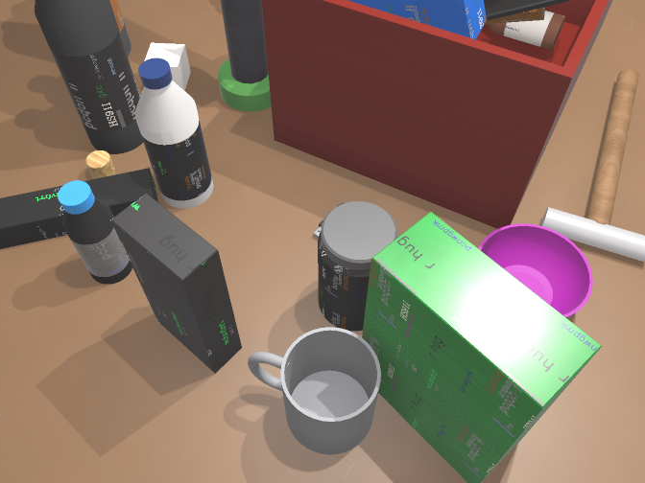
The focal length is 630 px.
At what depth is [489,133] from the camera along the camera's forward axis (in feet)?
1.997

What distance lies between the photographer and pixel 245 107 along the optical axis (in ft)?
2.628

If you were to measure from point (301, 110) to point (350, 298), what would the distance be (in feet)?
0.824

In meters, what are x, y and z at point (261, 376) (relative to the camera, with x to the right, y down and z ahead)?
(-0.056, 0.123, 0.570)

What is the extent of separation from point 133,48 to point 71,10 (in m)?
0.280

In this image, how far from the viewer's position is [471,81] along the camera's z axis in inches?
22.55

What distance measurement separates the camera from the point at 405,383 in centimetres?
52.9

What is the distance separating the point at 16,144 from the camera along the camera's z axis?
78.0cm

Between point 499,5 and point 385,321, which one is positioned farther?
point 499,5

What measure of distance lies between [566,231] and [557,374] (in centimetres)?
32.6

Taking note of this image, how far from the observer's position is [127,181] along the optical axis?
0.699m

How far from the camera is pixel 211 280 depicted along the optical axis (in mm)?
496

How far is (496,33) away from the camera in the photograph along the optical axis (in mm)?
881

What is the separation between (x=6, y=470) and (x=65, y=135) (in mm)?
415

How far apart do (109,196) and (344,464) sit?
0.377 m

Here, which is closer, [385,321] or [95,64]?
[385,321]

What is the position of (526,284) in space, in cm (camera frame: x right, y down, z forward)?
(21.2, 4.5, 66.1)

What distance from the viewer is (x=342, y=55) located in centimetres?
62.3

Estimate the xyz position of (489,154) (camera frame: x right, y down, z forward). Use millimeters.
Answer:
(166, -86, 629)

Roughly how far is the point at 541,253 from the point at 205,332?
0.361 meters
